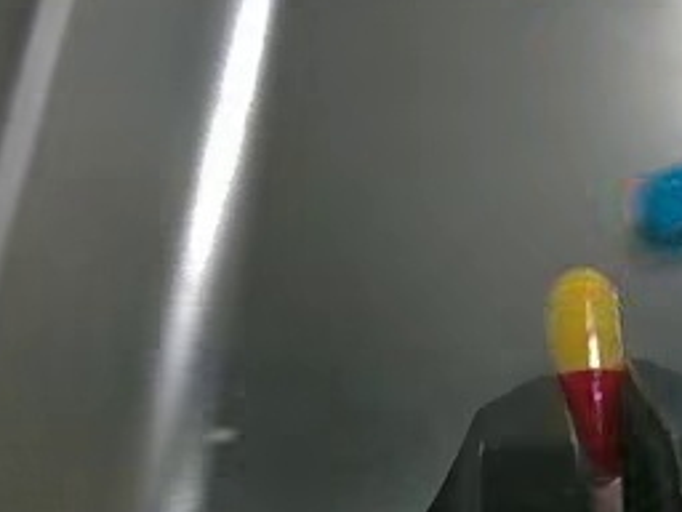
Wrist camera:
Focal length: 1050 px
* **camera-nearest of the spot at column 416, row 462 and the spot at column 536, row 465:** the spot at column 536, row 465
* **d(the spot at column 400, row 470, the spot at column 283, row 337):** 2.2 centimeters
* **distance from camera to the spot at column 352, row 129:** 13.9 centimeters
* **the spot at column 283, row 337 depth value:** 12.4 centimeters
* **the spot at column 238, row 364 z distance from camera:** 12.3 centimeters
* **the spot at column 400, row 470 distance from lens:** 11.3 centimeters
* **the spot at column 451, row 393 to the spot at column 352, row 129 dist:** 4.0 centimeters
